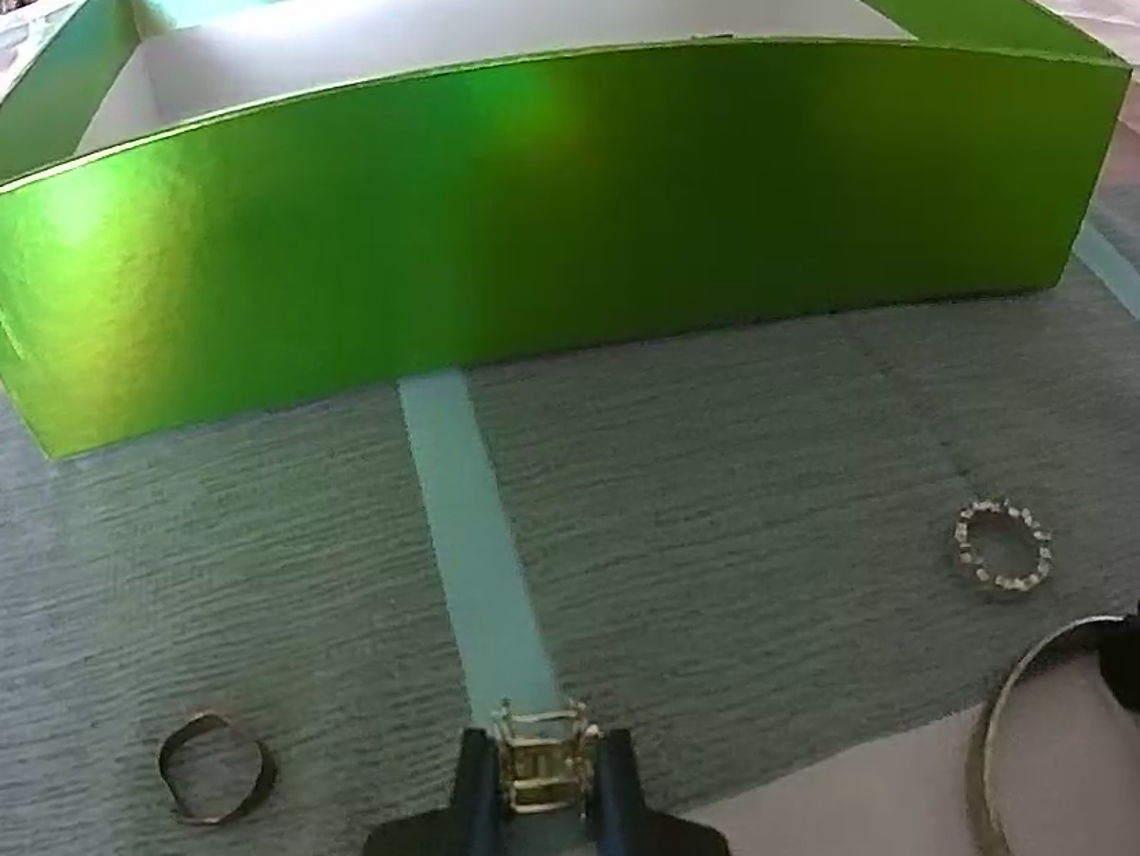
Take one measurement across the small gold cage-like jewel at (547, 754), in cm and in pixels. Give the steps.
True span ≈ 1.7 cm
Endpoints: (547, 711), (549, 813)
Apparent span = √((549 - 547)² + (813 - 711)²) = 102 px
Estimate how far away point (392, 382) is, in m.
0.19
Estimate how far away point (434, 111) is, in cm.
13.5
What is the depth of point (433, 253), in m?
0.16
